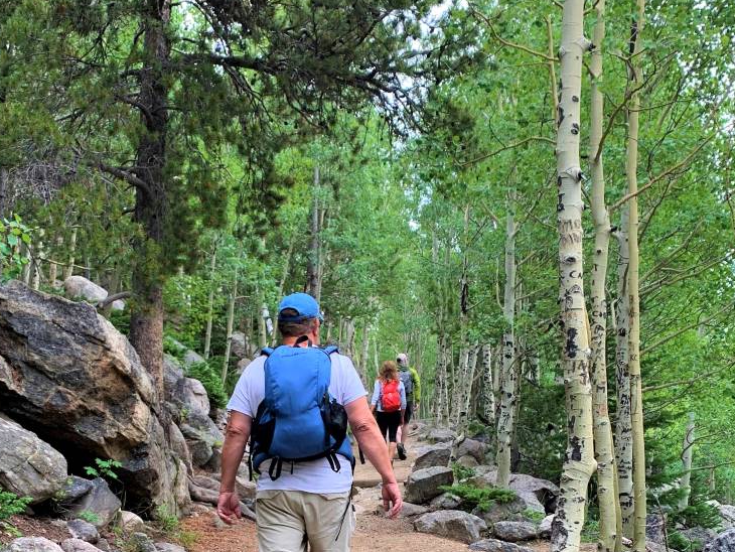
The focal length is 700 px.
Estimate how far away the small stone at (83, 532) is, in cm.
624.6
